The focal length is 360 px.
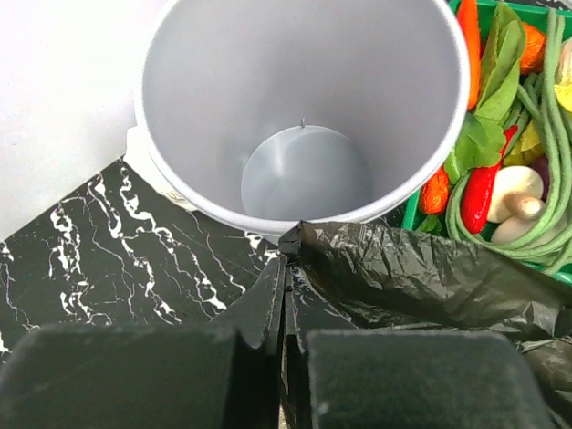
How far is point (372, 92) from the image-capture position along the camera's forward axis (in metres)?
0.41

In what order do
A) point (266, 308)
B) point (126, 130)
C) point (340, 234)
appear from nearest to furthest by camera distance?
1. point (266, 308)
2. point (340, 234)
3. point (126, 130)

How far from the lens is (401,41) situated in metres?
0.31

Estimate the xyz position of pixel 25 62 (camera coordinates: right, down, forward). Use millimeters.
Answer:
(-264, -154, 360)

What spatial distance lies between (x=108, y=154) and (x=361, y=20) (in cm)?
41.0

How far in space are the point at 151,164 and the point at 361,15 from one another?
28.5cm

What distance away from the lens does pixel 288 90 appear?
45.6 cm

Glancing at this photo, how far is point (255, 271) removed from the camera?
1.624 feet

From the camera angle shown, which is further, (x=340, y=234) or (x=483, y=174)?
(x=483, y=174)

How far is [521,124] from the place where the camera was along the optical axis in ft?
1.54

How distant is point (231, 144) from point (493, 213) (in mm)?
353

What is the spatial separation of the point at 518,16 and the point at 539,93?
0.10m

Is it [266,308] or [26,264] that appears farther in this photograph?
[26,264]

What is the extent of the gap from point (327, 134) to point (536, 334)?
1.400 ft

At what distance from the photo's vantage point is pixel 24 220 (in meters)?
0.54

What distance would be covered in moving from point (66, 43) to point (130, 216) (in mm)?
243

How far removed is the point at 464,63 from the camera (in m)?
0.25

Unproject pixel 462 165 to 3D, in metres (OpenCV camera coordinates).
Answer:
(0.225, -0.062, 0.452)

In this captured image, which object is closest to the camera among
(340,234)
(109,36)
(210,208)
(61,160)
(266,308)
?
(266,308)

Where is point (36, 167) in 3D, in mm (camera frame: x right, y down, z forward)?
(-332, -63, 472)

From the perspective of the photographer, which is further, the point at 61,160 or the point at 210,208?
the point at 61,160

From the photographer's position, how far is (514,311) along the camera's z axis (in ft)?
0.49

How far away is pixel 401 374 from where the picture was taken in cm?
3.1
